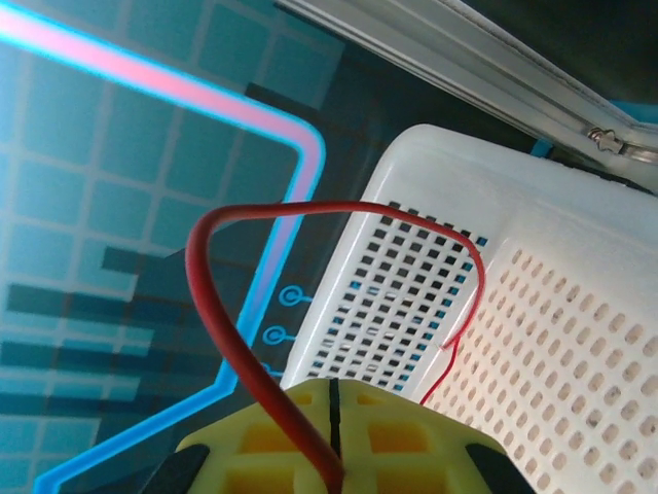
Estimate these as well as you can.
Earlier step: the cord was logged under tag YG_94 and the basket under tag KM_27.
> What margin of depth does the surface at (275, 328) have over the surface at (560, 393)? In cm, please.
8.0 cm
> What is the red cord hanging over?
The white perforated basket
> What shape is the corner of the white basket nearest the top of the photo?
Rounded
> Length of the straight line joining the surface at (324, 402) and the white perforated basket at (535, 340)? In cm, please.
21.3 cm
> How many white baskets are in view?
One
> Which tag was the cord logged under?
YG_94
